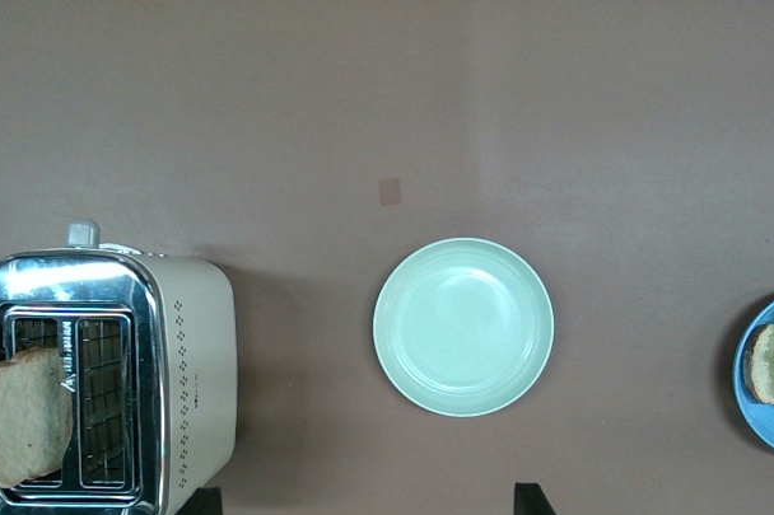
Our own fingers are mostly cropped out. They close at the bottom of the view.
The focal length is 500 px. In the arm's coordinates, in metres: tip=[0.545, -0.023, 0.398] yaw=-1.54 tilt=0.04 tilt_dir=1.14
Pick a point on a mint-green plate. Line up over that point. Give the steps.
Mint-green plate: at (465, 317)
Going straight down, the gripper lands at: (406, 341)
Error right in the image ≈ 0.067 m
Error up in the image ≈ 0.025 m
Image right, in the arm's axes = (cos(yaw), sin(yaw)) = (cos(-1.54), sin(-1.54)) = (0.031, -1.000)
Image up, in the arm's axes = (-sin(yaw), cos(yaw)) = (1.000, 0.031)
Move = error right * image right + error up * image up = 0.067 * (0.031, -1.000) + 0.025 * (1.000, 0.031) = (0.027, -0.066) m
New position = tip + move = (0.545, -0.023) + (0.027, -0.066) = (0.572, -0.089) m
Distance to move = sqrt(0.027^2 + (-0.066)^2) = 0.071 m
Lined up before the move (within 0.02 m)? 0.071 >= 0.02, so no
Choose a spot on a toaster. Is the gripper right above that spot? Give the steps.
Toaster: at (139, 323)
Going straight down, the gripper lands at: (406, 341)
Error right in the image ≈ -0.207 m
Error up in the image ≈ 0.040 m
Image right, in the arm's axes = (cos(yaw), sin(yaw)) = (cos(-1.54), sin(-1.54)) = (0.031, -1.000)
Image up, in the arm's axes = (-sin(yaw), cos(yaw)) = (1.000, 0.031)
Move = error right * image right + error up * image up = -0.207 * (0.031, -1.000) + 0.040 * (1.000, 0.031) = (0.034, 0.208) m
New position = tip + move = (0.545, -0.023) + (0.034, 0.208) = (0.579, 0.185) m
Distance to move = sqrt(0.034^2 + 0.208^2) = 0.211 m
Lined up (within 0.02 m)? 0.211 >= 0.02, so no
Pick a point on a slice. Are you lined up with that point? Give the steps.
Slice: at (32, 407)
Going straight down, the gripper lands at: (406, 341)
Error right in the image ≈ -0.292 m
Error up in the image ≈ -0.024 m
Image right, in the arm's axes = (cos(yaw), sin(yaw)) = (cos(-1.54), sin(-1.54)) = (0.031, -1.000)
Image up, in the arm's axes = (-sin(yaw), cos(yaw)) = (1.000, 0.031)
Move = error right * image right + error up * image up = -0.292 * (0.031, -1.000) + (-0.024) * (1.000, 0.031) = (-0.033, 0.291) m
New position = tip + move = (0.545, -0.023) + (-0.033, 0.291) = (0.512, 0.268) m
Distance to move = sqrt((-0.033)^2 + 0.291^2) = 0.293 m
Lined up (within 0.02 m)? 0.293 >= 0.02, so no
